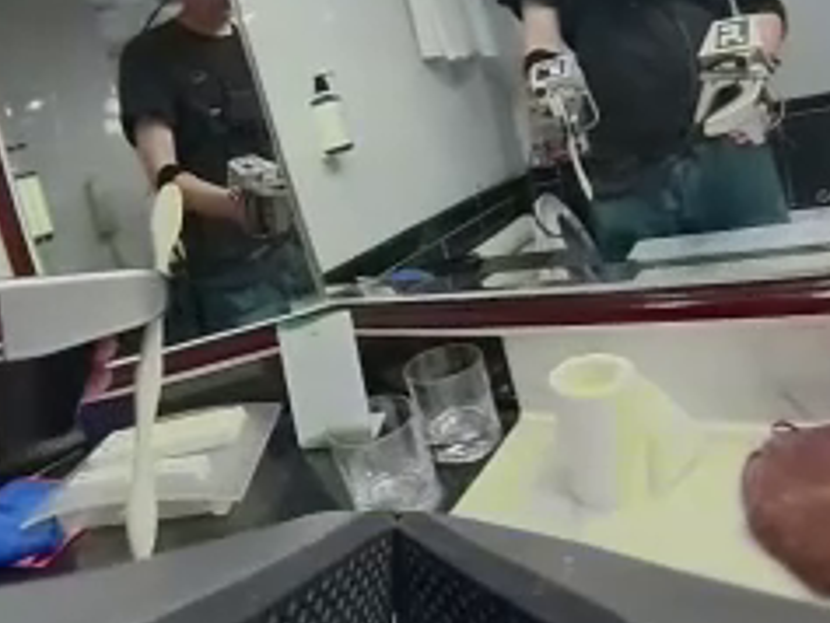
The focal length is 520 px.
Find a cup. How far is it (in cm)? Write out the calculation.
Position in the image: (386, 470)
Opposite edges: (340, 472), (423, 446)
Size in pixels = √((423 − 340)² + (472 − 446)²) = 87 px
Real size ≈ 7.0 cm
Distance = focal length × real size ÷ size in pixels = 520 × 7.0 ÷ 87 = 41.8 cm
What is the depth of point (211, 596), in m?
0.07
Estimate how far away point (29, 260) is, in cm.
60.4
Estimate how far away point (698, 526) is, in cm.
31.0
